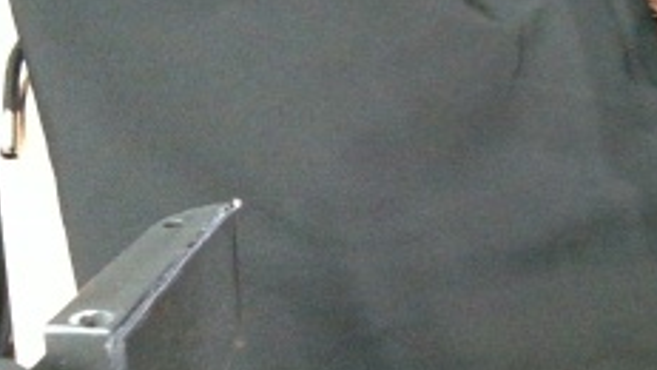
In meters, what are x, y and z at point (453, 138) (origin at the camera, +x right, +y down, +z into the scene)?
(0.038, -0.014, 0.184)

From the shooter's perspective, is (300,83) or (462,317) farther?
(300,83)

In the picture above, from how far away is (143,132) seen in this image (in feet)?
0.636

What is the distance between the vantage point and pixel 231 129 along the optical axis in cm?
19.2

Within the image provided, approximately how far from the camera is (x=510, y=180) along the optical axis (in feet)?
0.591

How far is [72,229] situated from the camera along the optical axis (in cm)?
18.9

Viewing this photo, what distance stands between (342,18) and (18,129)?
0.429ft

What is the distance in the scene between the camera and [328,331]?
165 millimetres

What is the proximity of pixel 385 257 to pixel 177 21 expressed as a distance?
108 mm

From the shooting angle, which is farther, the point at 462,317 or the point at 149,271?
the point at 462,317

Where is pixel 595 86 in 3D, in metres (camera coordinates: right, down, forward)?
(0.086, -0.031, 0.189)

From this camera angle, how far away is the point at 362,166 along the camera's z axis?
0.601 feet

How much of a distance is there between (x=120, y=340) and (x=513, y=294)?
125mm

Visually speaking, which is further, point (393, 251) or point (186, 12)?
point (186, 12)

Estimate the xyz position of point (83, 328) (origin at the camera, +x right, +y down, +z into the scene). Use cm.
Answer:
(-2.5, 1.5, 6.7)

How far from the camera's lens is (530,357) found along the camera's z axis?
0.161 meters

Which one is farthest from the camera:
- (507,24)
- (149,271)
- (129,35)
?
(129,35)

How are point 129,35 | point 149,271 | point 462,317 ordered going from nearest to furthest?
point 149,271
point 462,317
point 129,35

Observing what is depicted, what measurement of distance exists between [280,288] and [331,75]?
0.227ft

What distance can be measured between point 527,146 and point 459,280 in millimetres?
48

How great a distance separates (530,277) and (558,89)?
0.201 ft

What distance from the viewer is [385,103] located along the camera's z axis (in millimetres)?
190

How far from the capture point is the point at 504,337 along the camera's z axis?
163 mm
